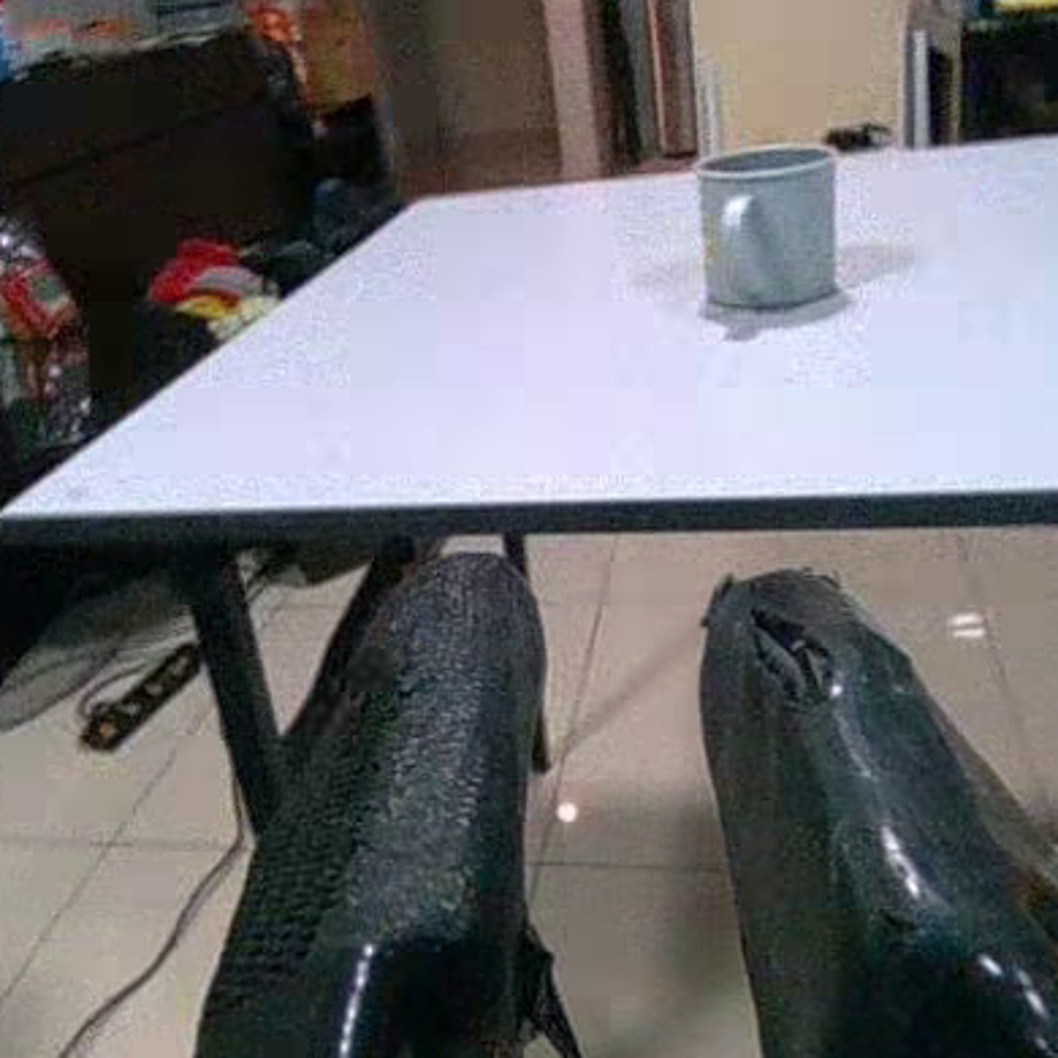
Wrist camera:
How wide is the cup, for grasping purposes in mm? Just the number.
76
